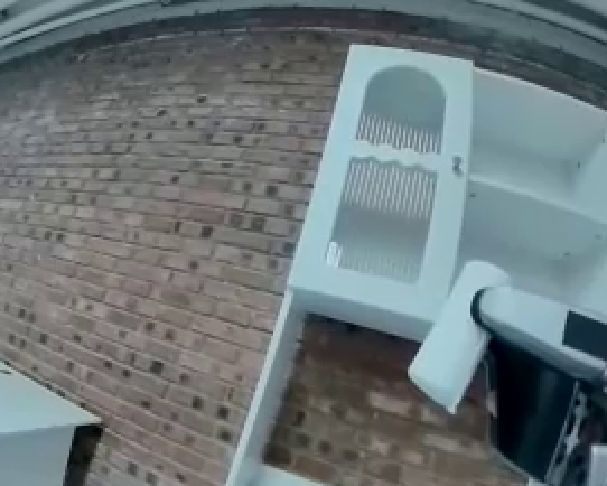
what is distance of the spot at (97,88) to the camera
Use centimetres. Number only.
138.3
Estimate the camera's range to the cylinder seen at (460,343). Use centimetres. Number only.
19.1
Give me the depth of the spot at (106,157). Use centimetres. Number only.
121.9
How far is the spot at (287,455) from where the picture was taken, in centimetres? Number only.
80.2
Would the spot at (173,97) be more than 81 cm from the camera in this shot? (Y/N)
Y
